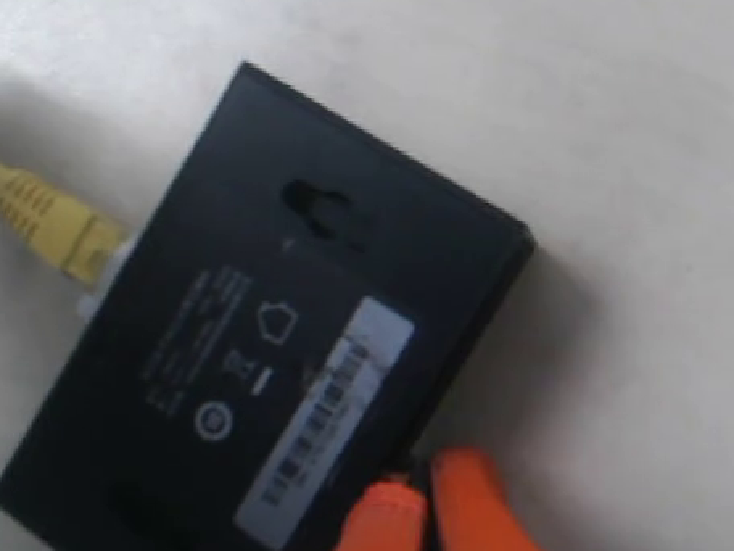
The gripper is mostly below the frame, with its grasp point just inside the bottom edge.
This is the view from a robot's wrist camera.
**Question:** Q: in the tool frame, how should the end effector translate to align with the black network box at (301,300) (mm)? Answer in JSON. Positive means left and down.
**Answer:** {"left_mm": 19, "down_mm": -35}

